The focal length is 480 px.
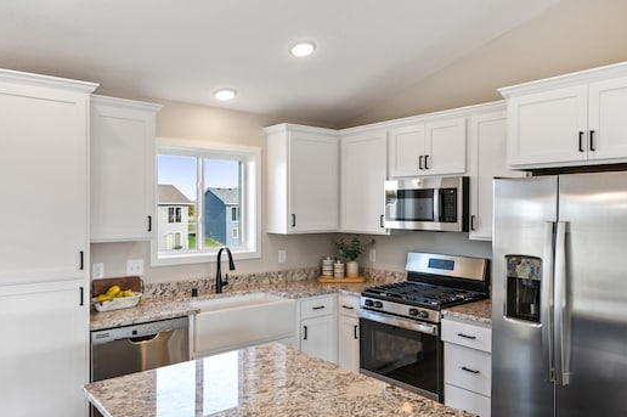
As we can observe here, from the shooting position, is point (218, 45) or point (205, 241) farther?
point (205, 241)

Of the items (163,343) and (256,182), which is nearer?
(163,343)

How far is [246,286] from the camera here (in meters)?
4.10

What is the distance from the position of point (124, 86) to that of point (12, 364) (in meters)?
1.88

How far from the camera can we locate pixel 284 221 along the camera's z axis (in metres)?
4.07

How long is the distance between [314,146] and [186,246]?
136cm

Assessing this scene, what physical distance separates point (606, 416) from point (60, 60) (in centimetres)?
351

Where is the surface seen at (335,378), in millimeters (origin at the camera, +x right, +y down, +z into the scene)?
(86, 650, 1833)

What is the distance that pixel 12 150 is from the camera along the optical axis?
263 centimetres

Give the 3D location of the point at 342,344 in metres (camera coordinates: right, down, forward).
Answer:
(0.23, 1.11, 3.93)

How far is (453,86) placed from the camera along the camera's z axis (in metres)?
3.87

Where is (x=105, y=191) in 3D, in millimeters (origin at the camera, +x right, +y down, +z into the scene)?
(-1305, -105, 3076)

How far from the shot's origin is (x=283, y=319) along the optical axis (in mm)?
3672

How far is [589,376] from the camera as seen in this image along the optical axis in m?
2.25

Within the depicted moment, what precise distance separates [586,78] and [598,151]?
40 centimetres

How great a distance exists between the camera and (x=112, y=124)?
3.11 m

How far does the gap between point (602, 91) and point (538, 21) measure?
1072 millimetres

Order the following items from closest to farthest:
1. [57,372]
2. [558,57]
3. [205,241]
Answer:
[57,372]
[558,57]
[205,241]

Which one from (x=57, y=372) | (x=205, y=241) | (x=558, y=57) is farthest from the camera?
(x=205, y=241)

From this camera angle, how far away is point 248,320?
11.4ft

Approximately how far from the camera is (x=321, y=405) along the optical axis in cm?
157

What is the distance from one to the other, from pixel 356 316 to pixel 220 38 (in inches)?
88.7
